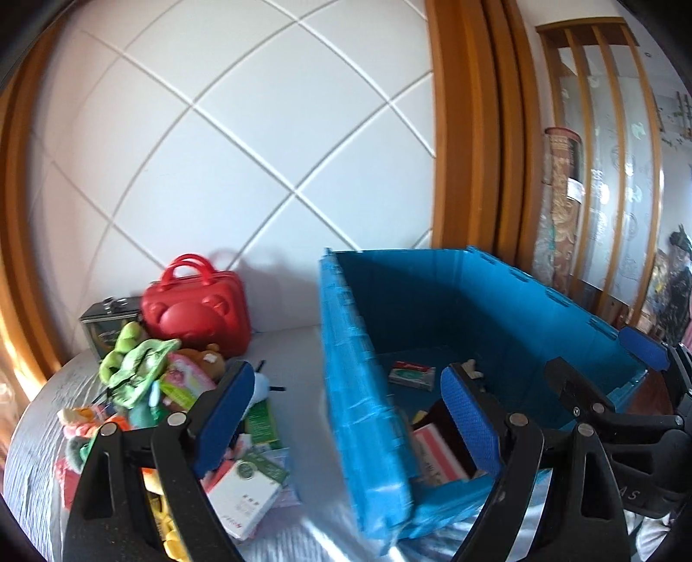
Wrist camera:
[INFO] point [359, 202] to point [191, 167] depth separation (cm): 18
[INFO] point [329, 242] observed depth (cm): 79
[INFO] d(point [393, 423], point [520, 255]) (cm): 98
